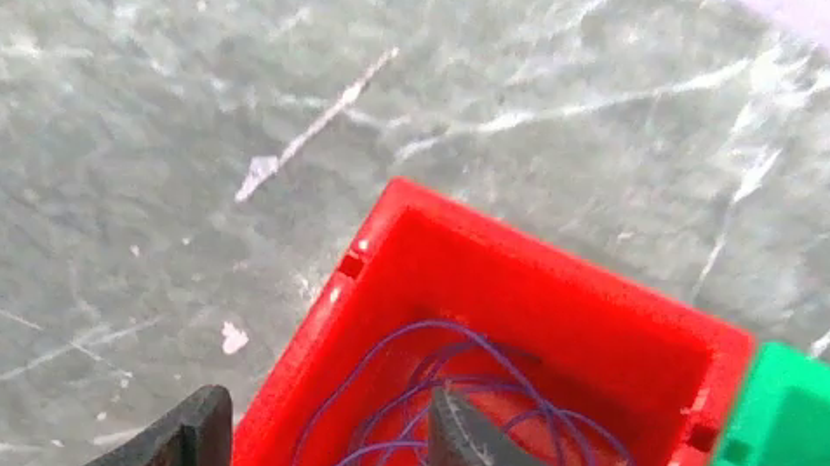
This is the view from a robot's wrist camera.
How big is the gap between the gripper tips and the red box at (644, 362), in inches? Number only. Answer: 5.2
